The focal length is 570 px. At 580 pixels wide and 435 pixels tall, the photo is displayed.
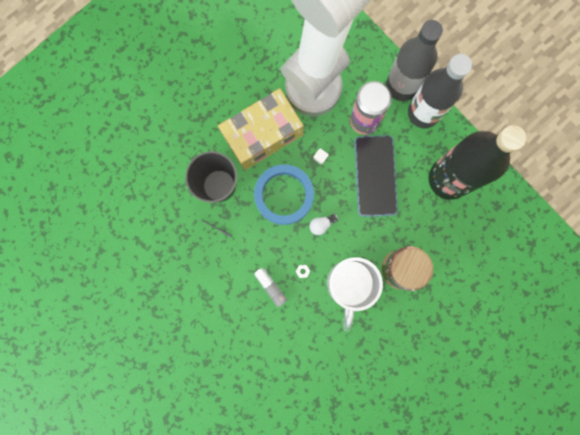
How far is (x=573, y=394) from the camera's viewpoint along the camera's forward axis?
3.148ft

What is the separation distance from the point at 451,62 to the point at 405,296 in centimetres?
40.3

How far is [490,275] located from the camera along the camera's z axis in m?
0.98

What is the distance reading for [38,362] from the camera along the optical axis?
0.98 meters

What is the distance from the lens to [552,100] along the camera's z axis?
1.84 meters

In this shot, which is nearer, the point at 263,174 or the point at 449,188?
the point at 449,188

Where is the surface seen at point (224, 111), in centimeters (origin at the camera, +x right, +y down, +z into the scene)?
(-11.8, -19.1, 102.0)

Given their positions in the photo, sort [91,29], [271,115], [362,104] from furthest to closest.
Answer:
[91,29], [271,115], [362,104]

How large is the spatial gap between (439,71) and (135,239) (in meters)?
0.58

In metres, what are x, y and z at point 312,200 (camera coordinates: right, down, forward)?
(0.038, -0.029, 0.977)

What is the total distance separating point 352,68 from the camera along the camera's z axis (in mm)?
1023

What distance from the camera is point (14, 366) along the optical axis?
0.98 meters

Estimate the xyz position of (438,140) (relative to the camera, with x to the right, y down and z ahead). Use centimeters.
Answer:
(26.2, -13.7, 100.8)

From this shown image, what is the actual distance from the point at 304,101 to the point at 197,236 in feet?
0.99

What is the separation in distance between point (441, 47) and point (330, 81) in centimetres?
112.6

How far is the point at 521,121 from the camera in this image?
1.84 metres

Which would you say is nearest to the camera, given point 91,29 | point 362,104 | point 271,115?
point 362,104

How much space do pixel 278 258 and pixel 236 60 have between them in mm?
366

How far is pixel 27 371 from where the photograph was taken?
0.98 m

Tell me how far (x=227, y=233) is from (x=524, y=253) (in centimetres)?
51.5

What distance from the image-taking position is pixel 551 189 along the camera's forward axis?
5.956 feet

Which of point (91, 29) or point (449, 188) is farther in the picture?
point (91, 29)
